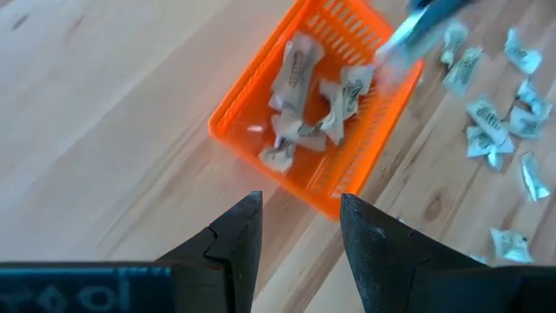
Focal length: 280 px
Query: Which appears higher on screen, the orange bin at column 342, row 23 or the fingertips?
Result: The orange bin at column 342, row 23 is higher in the picture.
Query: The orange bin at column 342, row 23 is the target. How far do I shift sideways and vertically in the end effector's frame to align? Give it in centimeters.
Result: It's 4.1 centimeters right and 8.2 centimeters up.
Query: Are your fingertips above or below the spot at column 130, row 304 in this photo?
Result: The fingertips appear above the spot at column 130, row 304 in the photo.
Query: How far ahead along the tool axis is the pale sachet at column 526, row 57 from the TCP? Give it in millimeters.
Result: It's 293 millimeters.
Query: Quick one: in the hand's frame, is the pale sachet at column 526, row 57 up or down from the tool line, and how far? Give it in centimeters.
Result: Shift 5.6 centimeters up.
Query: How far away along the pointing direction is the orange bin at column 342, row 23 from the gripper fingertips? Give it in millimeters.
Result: Roughly 160 millimeters ahead of the tips.
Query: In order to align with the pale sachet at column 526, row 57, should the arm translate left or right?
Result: The pale sachet at column 526, row 57? right.
